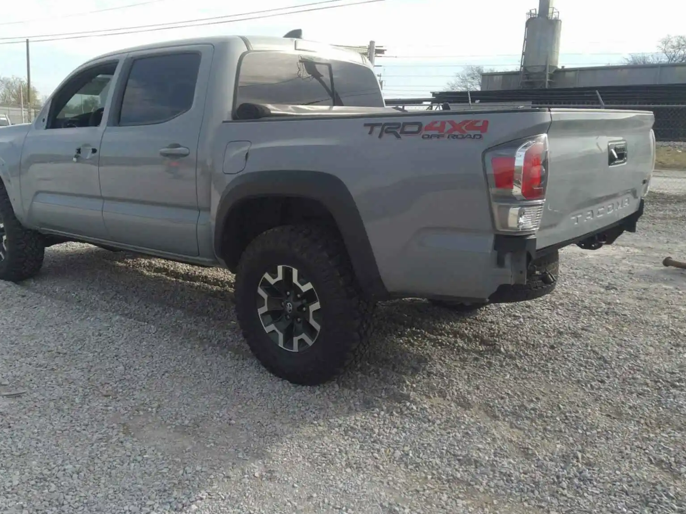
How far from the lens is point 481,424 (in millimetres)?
3448

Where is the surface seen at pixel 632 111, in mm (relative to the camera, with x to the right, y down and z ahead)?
(1784, -899, 4012)

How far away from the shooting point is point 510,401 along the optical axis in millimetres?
3691

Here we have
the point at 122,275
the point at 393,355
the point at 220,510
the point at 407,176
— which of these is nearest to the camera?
the point at 220,510

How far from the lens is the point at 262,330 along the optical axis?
393 cm

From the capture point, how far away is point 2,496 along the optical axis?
2710 millimetres

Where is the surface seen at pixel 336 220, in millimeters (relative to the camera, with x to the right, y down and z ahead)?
(-34, -202, 3508)

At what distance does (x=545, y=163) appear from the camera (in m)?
3.05

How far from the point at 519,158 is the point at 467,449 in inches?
56.7

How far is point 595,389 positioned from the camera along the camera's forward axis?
3.86m

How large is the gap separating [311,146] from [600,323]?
9.19 feet

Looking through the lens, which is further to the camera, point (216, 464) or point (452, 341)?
point (452, 341)

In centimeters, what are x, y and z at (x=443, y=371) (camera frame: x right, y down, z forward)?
(63, 73, 409)

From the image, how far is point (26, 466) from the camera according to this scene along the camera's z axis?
292cm

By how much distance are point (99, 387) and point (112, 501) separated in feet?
3.86

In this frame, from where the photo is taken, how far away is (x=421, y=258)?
3.29 m

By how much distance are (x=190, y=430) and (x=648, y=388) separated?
2671 mm

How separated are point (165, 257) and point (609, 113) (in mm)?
3100

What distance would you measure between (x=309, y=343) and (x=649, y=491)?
185 cm

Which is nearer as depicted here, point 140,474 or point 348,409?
point 140,474

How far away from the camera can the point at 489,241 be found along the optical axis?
310cm

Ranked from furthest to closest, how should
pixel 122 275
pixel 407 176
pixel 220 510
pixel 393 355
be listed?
1. pixel 122 275
2. pixel 393 355
3. pixel 407 176
4. pixel 220 510

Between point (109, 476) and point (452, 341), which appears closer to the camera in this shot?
point (109, 476)
